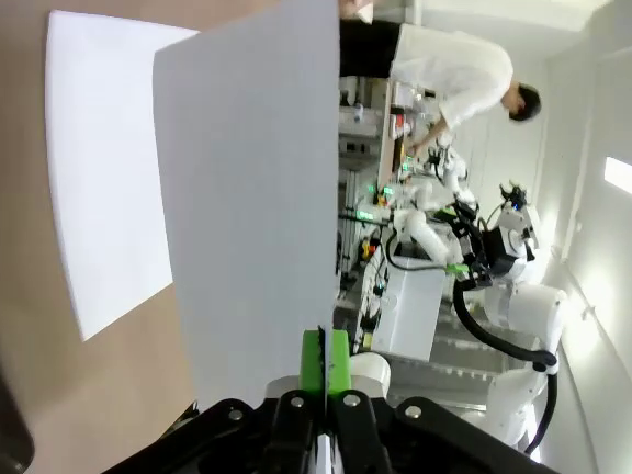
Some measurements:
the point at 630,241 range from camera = 7.6 feet.
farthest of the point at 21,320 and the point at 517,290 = The point at 517,290.
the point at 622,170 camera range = 8.2 feet.
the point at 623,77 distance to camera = 7.8 feet.
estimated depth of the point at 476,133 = 16.2 feet.
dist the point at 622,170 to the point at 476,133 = 8.5 feet.
